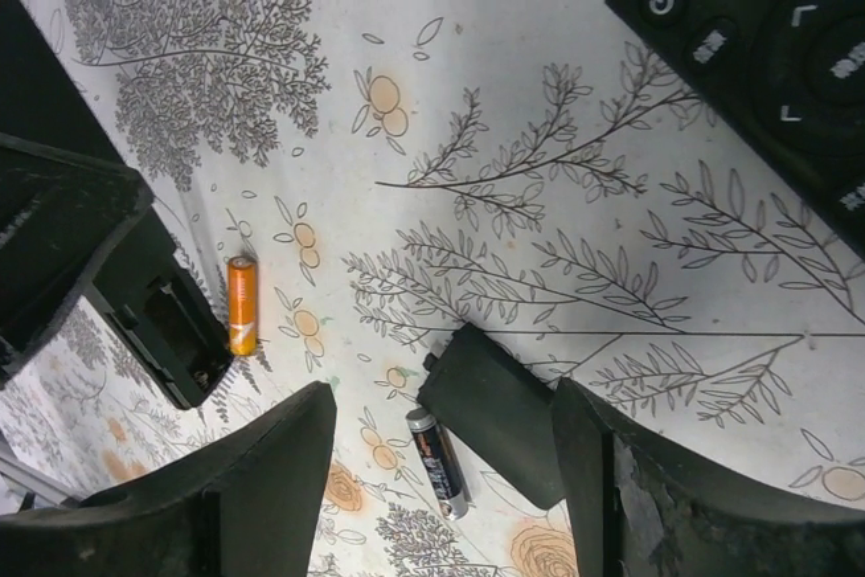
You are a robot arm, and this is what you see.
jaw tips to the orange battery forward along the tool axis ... 7 centimeters
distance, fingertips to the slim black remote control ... 10 centimeters
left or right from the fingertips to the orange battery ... Left
